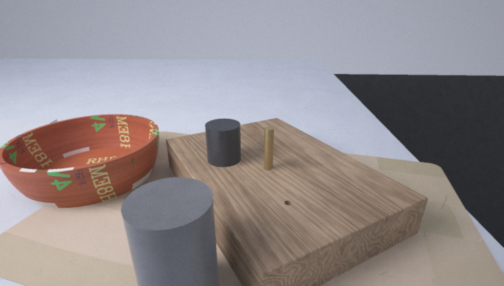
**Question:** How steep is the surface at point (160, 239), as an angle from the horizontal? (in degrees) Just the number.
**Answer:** 90

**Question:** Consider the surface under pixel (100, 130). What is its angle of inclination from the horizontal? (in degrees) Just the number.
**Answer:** 77

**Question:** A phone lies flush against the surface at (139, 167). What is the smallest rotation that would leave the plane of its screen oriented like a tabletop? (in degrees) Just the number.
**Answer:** 77

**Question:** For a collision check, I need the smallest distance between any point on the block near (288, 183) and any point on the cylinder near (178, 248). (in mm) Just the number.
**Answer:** 12

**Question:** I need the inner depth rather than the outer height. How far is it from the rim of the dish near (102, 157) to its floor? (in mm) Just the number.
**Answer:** 37

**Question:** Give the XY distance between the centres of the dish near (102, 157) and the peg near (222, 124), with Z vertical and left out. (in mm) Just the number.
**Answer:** 137

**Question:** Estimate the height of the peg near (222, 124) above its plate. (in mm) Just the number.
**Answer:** 32

